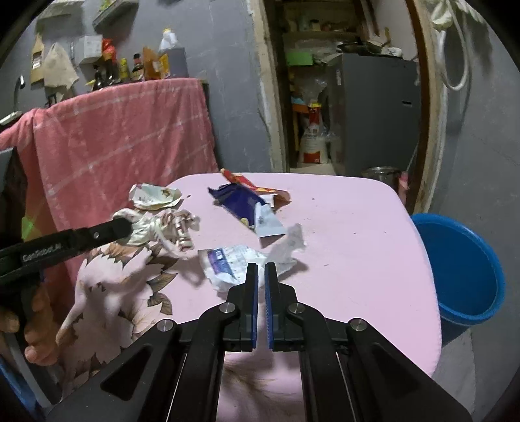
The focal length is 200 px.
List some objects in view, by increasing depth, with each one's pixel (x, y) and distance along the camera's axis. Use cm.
1. white plastic wrapper: [225, 267]; 15.4 cm
2. white plastic wrapper: [169, 227]; 15.6 cm
3. dark blue wrapper: [240, 201]; 26.2 cm
4. white plastic wrapper: [144, 196]; 32.6 cm
5. dark glass bottle: [137, 75]; 56.6 cm
6. dark gray refrigerator: [374, 102]; 82.0 cm
7. metal pot: [389, 175]; 82.4 cm
8. red and white sack: [313, 149]; 155.9 cm

